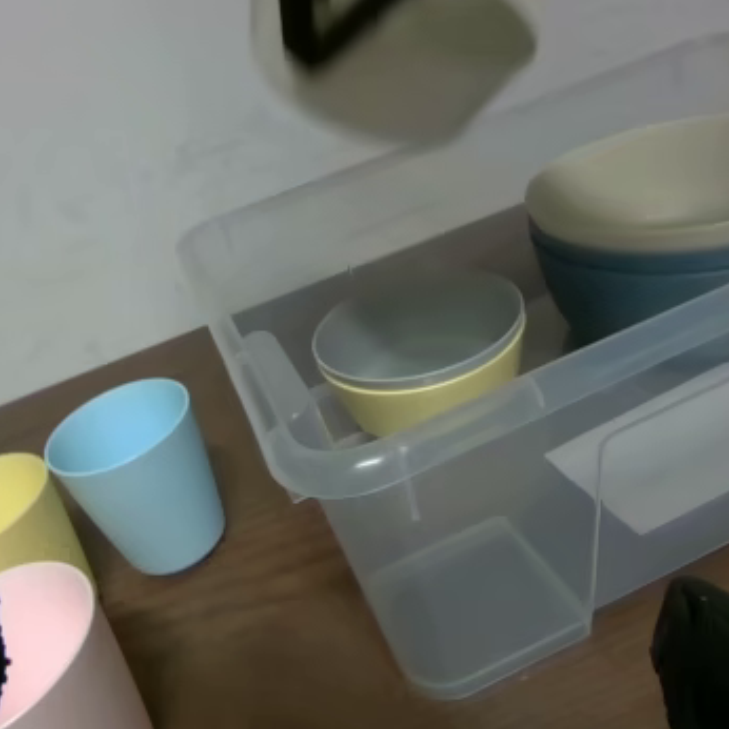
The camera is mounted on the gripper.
Q: Should a rope on the pink cup be pulled rightwards to centre it in the frame?
A: Yes.
Q: If the pink cup were slid straight up to the top edge of the photo, would it still be in the right half?
A: No.
